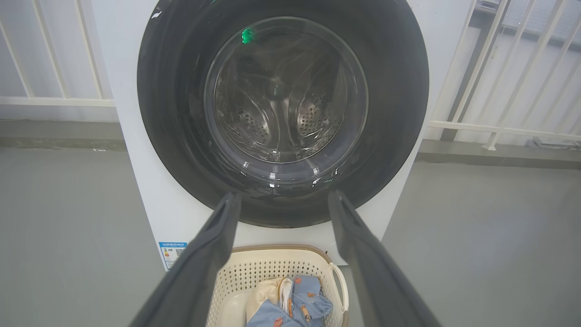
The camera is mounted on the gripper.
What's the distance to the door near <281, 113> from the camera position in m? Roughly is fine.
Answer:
approx. 0.46 m
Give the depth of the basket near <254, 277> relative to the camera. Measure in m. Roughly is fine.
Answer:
approx. 0.57 m
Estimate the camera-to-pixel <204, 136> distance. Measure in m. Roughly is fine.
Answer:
approx. 0.42 m
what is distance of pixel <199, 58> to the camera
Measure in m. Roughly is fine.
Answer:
approx. 0.35 m
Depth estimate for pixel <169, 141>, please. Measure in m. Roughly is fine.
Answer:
approx. 0.39 m
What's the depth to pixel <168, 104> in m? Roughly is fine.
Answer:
approx. 0.36 m
